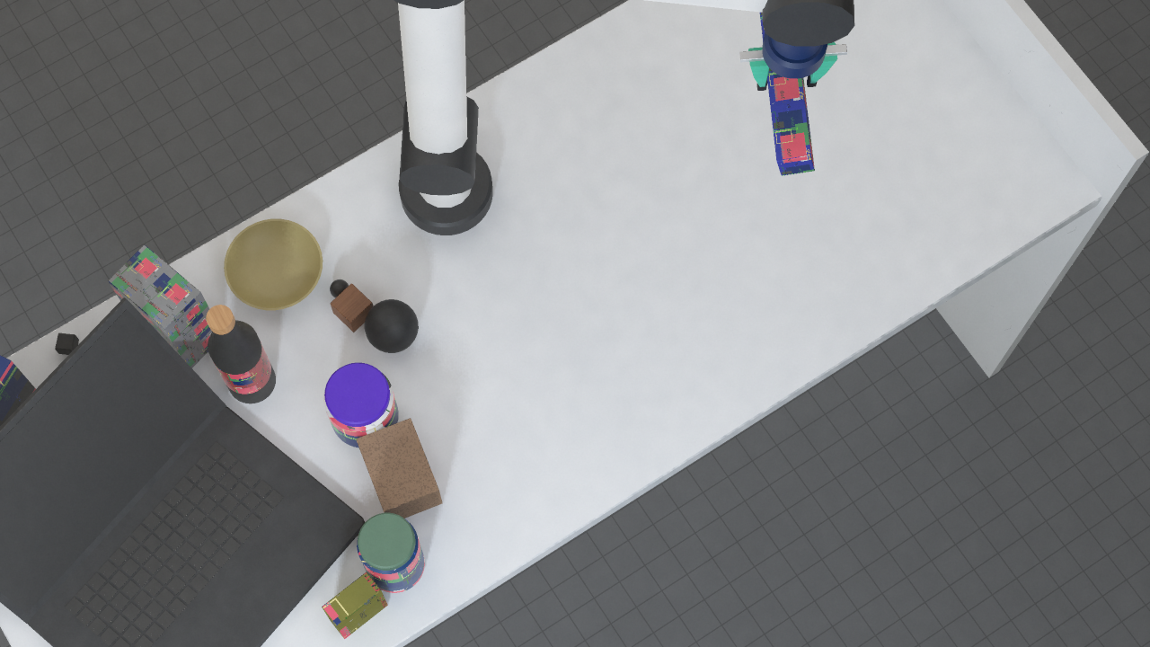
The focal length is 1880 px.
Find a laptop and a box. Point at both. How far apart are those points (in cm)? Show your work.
Laptop: at (153, 505), depth ~ 226.7 cm
Box: at (355, 605), depth ~ 215.1 cm
Offset across the image ~ 27.8 cm
Depth offset = 226.7 - 215.1 = 11.6 cm
Total distance = sqrt(offset across the image**2 + depth offset**2) = sqrt(27.8**2 + 11.6**2) = 30.1 cm
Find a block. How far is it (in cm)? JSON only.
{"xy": [351, 307], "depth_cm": 232.8}
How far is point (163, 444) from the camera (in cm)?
226.6
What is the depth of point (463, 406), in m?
2.32
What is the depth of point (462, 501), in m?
2.28
